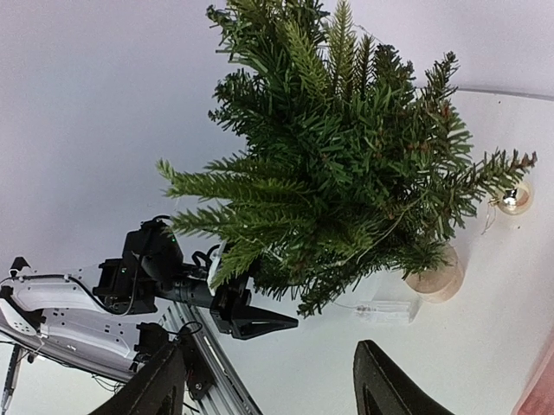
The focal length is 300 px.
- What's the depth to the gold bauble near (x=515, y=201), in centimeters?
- 29.1 centimeters.
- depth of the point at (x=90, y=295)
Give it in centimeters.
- 35.9 centimeters.
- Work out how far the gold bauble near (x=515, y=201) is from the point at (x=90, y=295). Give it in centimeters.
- 58.7 centimeters.
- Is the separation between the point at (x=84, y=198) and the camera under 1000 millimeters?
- Yes.
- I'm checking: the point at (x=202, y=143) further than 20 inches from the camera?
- Yes.
